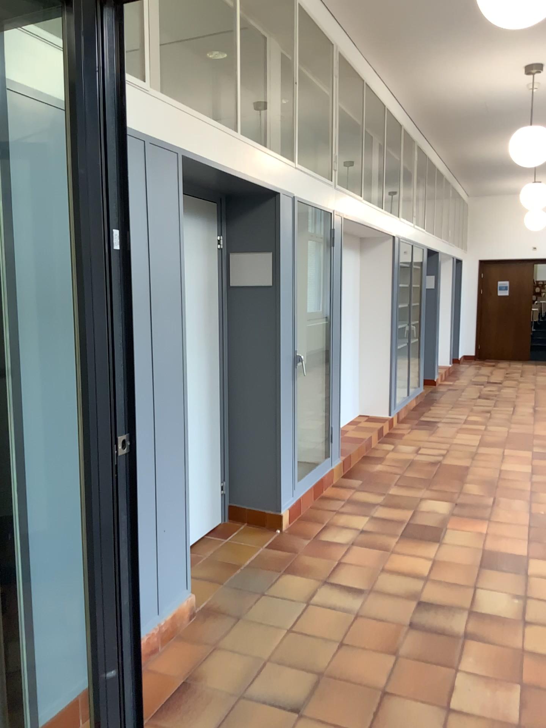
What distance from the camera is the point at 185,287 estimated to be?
11.8ft

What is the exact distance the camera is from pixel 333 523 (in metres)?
4.02

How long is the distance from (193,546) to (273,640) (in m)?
1.04

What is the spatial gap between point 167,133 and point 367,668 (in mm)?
2370

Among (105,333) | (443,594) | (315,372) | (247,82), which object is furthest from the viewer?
(315,372)

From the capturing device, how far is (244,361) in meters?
3.94

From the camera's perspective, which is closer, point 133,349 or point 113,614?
point 113,614

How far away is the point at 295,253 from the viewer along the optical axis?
170 inches

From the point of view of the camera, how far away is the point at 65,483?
2.08 meters

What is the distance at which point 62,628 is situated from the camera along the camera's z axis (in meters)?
2.10

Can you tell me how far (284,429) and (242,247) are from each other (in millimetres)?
1199

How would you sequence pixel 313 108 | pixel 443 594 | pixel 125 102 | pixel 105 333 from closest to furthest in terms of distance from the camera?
pixel 105 333
pixel 125 102
pixel 443 594
pixel 313 108

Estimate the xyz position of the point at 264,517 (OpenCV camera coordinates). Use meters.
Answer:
(-0.05, 1.08, 4.02)

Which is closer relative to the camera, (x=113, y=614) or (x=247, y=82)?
(x=113, y=614)

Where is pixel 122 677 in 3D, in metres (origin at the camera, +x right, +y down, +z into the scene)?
(-0.41, 0.88, 1.66)

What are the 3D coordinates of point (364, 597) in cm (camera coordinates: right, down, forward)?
(47, 122, 306)

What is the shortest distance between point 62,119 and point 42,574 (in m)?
1.51

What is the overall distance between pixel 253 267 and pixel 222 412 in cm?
97

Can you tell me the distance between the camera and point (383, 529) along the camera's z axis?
3924 mm

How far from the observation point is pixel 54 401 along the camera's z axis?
6.85ft

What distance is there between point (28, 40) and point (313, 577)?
109 inches

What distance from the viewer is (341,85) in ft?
15.6
